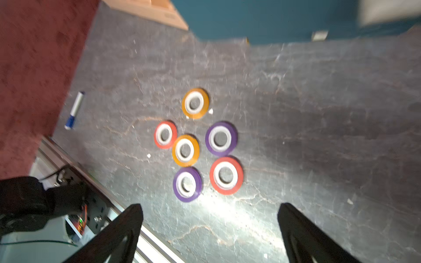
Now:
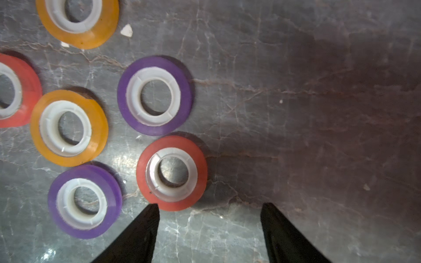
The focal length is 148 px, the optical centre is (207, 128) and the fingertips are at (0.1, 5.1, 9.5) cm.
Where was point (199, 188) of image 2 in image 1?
[238, 184]
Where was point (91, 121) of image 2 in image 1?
[194, 148]
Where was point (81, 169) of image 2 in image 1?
[187, 169]
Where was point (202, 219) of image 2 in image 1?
[240, 204]
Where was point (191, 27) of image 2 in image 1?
[237, 109]
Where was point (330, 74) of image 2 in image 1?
[312, 129]
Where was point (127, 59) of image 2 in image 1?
[210, 122]
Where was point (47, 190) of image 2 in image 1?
[172, 177]
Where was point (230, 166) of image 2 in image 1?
[255, 176]
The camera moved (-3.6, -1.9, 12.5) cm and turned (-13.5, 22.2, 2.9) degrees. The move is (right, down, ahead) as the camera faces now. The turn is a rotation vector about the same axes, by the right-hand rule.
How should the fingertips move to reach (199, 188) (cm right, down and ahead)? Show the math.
Same point in image 1: (238, 184)
Lens distortion: small, but non-square pixels can throw off triangulation
Depth ≈ 11.5 cm
Right of the camera ≈ -0.6 cm
Down from the camera ≈ 4.3 cm
From the fingertips = (right, down, depth) - fingertips = (-0.6, 4.3, 11.5) - (0.1, 5.1, 9.5) = (-0.7, -0.8, 2.0) cm
Between the fingers? no
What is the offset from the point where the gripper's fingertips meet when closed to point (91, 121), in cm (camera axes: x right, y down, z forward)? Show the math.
Same point in image 1: (194, 148)
Lens distortion: small
Without the rotation = (194, 148) rotated by (13.5, -22.2, -2.9) degrees = (131, 115)
Parallax in x = 131 - 91 = 40 px
Pixels from centre = 131 - 207 = -76 px
Depth = (focal length · move right - pixels from centre · move ahead) / parallax = (148 · (-3.6) - (-76) · 12.5) / 40 = (-532.8 - (-950)) / 40 = 417.2 / 40 = 10.4 cm
Right of the camera = (x - centre x) · depth / focal length = (91 - 207) · 10.4 / 148 = -8.2 cm
Down from the camera = (y - centre y) · depth / focal length = (121 - 128) · 10.4 / 148 = -0.5 cm
From the fingertips = (right, down, depth) - fingertips = (-8.2, -0.5, 10.4) - (0.1, 5.1, 9.5) = (-8.3, -5.6, 0.9) cm
Between the fingers? no
